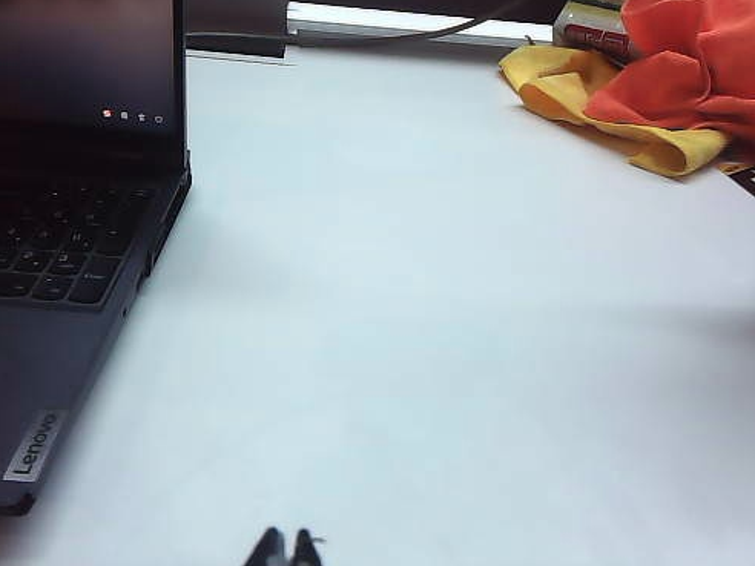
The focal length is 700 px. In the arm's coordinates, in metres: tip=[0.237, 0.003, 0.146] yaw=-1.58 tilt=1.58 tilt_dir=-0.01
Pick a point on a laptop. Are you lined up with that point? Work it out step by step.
Laptop: pixel (20, 178)
Going straight down, the gripper lands: below the image
Gap right in the image ≈ -0.176 m
Gap up in the image ≈ 0.291 m
Image right, in the arm's axes = (cos(yaw), sin(yaw)) = (cos(-1.58), sin(-1.58)) = (-0.009, -1.000)
Image up, in the arm's axes = (-sin(yaw), cos(yaw)) = (1.000, -0.009)
Move = gap right * image right + gap up * image up = -0.176 * (-0.009, -1.000) + 0.291 * (1.000, -0.009) = (0.293, 0.173) m
New position = tip + move = (0.237, 0.003) + (0.293, 0.173) = (0.530, 0.176) m
Distance to move = sqrt(0.293^2 + 0.173^2) = 0.340 m
Lined up (within 0.02 m)? 0.340 >= 0.02, so no
